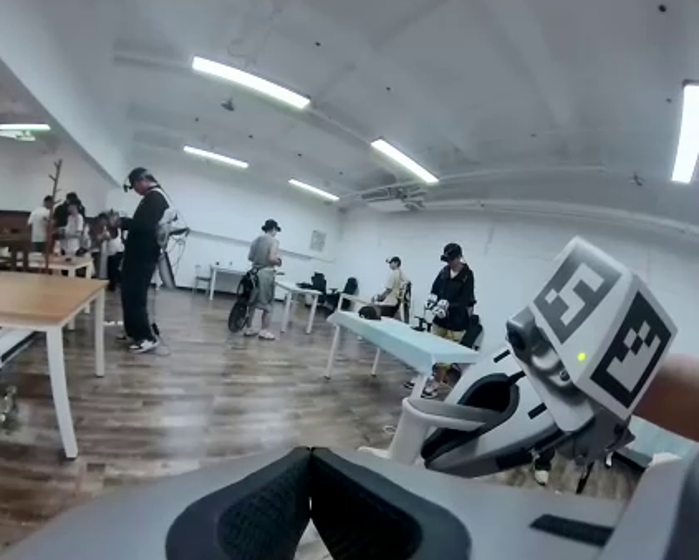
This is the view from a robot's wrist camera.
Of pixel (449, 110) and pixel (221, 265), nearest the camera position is pixel (449, 110).
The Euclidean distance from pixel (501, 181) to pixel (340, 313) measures 3.49 m.
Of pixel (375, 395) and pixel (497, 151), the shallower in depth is pixel (375, 395).
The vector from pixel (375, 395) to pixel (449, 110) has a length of 3.66 m.
